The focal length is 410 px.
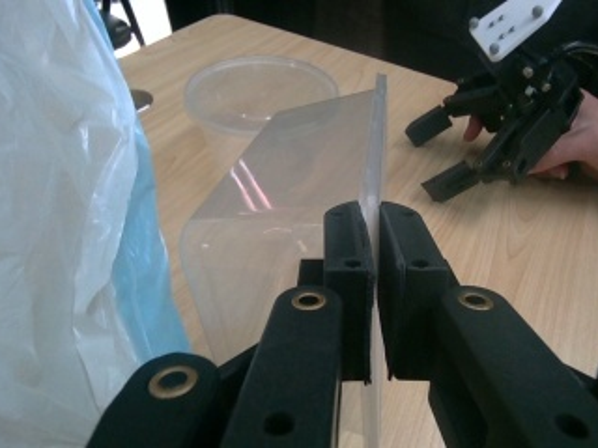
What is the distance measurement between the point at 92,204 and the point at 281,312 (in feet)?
0.253

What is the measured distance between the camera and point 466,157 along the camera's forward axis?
0.375m

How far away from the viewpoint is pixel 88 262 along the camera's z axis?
0.114m

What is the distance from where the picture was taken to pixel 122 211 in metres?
0.127

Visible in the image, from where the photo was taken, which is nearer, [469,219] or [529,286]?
[529,286]

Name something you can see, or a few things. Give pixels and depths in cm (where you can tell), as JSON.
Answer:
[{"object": "bin bag", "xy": [28, 185]}, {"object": "worktop", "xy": [542, 241], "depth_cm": 30.2}, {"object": "clear plastic container", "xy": [288, 178]}]

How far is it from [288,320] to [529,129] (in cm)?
28.0

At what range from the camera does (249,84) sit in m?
0.356

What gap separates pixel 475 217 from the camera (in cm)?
32.1

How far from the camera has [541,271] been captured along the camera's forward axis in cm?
28.3

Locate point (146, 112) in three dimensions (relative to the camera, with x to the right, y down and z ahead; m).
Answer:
(-0.148, -0.109, 0.410)

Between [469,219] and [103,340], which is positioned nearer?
[103,340]

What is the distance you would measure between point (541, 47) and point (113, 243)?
28.6 cm

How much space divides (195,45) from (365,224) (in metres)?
0.491

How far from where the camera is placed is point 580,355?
0.240m

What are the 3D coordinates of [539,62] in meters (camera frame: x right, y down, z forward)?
(0.161, -0.109, 0.259)

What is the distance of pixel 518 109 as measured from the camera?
28.9cm

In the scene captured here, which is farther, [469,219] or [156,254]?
[469,219]
